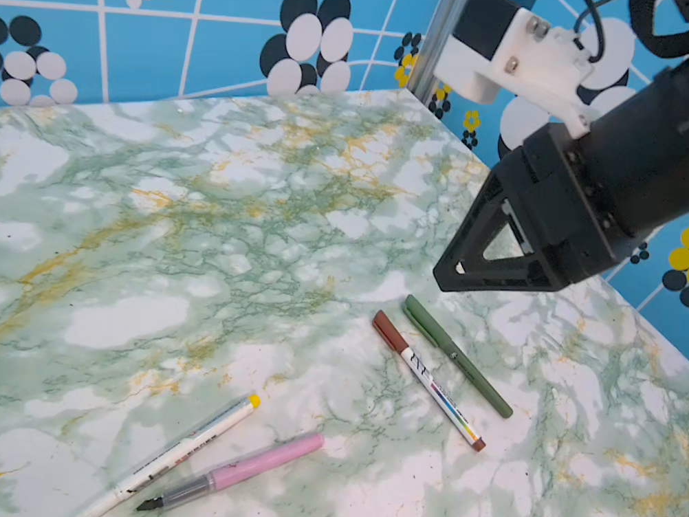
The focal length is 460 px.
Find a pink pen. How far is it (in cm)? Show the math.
Location: (274, 457)
Edge pixels: (140, 510), (322, 437)
Size in the image = √((322 − 140)² + (510 − 437)²) = 196 px
Actual size ≈ 12.0 cm
Depth = focal length × actual size / size in the image = 460 × 12.0 / 196 = 28.2 cm
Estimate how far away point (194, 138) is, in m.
0.483
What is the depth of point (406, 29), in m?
0.724
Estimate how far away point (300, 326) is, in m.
0.389
